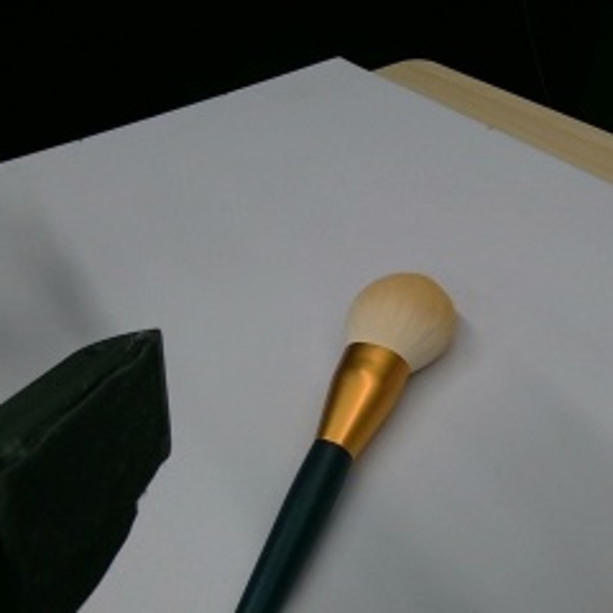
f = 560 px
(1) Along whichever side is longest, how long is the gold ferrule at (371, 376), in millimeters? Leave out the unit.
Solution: 43
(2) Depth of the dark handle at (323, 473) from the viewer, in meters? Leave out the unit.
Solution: 0.198
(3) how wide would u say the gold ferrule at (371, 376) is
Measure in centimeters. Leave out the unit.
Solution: 2.4
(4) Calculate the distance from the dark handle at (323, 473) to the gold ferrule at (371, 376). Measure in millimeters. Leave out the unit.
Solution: 43
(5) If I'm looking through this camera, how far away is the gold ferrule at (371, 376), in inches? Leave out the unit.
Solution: 8.7
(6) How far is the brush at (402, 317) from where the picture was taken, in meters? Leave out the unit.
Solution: 0.235
